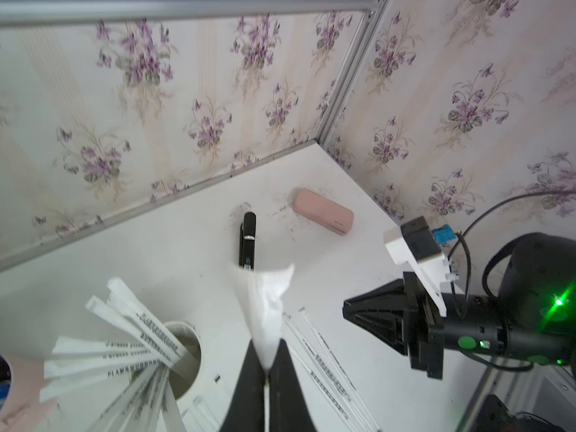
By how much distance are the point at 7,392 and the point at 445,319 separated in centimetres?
50.0

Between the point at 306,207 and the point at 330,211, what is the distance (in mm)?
66

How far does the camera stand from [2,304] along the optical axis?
1.280 ft

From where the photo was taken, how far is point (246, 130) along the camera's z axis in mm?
644

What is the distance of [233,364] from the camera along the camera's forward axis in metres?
0.44

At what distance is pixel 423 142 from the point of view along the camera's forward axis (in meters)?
0.67

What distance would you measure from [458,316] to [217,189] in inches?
21.57

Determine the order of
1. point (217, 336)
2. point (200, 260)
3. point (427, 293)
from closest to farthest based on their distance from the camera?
point (427, 293), point (217, 336), point (200, 260)

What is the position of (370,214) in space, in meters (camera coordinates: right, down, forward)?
(0.242, -0.006, 0.734)

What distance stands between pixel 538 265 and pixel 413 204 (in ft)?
1.87

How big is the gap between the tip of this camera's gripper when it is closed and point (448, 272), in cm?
24.8

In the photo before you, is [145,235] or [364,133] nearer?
[145,235]

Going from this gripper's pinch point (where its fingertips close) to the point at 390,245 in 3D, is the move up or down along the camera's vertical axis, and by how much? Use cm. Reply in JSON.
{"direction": "up", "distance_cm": 2.0}

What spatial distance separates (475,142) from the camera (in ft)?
1.92

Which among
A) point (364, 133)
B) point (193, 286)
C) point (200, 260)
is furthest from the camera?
point (364, 133)

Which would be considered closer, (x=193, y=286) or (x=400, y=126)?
(x=193, y=286)

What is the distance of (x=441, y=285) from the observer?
27.7cm

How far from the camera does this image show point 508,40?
48.2cm

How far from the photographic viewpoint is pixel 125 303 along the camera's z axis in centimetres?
28.6

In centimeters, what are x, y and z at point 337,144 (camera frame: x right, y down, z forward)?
(17.3, -24.1, 87.6)

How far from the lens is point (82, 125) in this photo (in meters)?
0.39

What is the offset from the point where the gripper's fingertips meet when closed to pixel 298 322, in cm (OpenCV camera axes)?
(2.6, 15.8, 41.6)

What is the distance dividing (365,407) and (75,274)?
59.7cm

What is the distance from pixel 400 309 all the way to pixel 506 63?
1.751 ft

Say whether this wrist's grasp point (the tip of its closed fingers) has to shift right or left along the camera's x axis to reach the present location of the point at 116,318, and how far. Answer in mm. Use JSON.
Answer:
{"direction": "left", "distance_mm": 198}

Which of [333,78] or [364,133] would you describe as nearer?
[333,78]

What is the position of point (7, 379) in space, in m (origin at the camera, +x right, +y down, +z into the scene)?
(-0.347, 0.189, 0.281)
